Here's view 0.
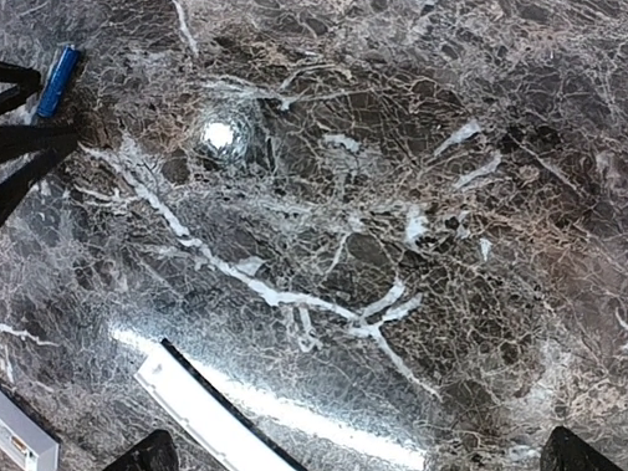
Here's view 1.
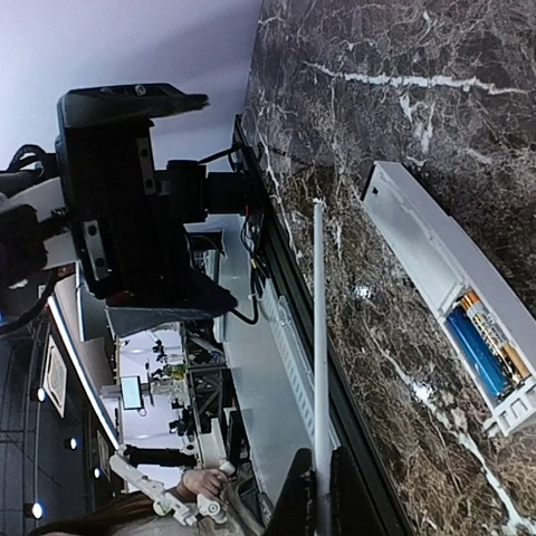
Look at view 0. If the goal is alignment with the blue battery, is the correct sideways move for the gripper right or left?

Left.

